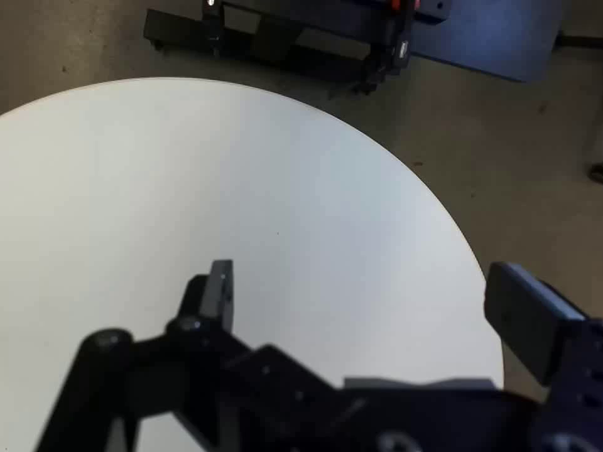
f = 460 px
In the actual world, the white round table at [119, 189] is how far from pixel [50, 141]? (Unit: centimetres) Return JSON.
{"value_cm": 10.4}
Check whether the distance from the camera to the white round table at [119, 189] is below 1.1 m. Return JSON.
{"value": true}
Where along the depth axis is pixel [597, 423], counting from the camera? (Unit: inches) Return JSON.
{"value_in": 3.2}
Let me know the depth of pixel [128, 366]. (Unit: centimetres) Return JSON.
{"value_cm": 9.9}
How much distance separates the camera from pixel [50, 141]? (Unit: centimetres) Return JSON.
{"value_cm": 56.5}
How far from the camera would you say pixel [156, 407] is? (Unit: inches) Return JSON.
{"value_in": 4.4}
